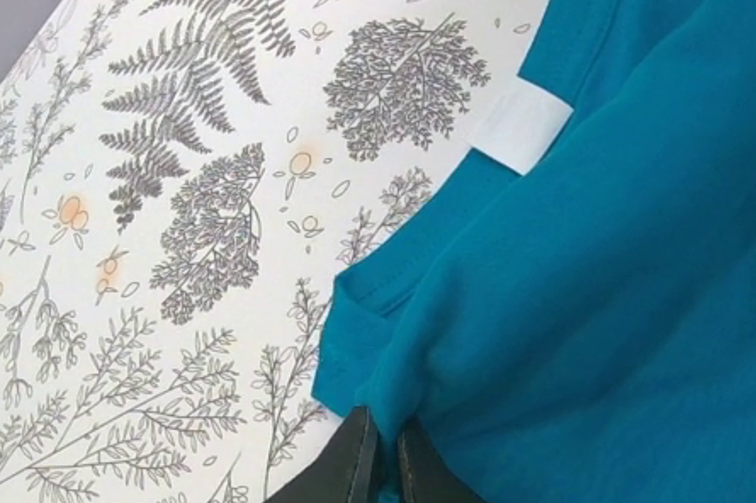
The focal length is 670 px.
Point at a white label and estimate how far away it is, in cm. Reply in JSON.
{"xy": [527, 118], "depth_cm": 20.4}
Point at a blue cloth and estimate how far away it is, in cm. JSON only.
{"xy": [666, 337], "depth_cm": 15.7}
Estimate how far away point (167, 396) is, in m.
0.248
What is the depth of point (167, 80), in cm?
28.9
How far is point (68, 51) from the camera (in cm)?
32.5
